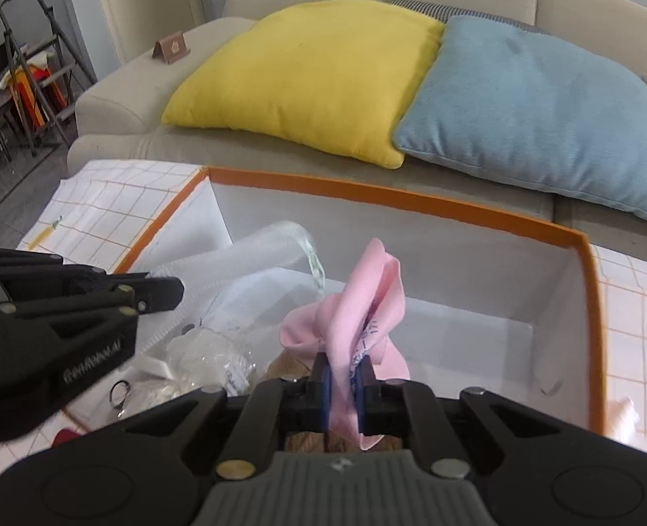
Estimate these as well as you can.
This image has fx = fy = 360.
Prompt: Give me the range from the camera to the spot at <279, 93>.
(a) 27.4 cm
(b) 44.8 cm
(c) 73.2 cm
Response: b

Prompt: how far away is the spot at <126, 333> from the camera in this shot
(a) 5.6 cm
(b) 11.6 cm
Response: b

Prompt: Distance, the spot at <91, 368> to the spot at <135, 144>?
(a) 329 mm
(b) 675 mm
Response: b

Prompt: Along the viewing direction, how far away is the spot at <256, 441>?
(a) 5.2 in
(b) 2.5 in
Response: b

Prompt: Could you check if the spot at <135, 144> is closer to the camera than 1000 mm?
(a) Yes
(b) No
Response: a

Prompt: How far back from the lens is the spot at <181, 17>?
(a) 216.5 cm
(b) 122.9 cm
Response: a

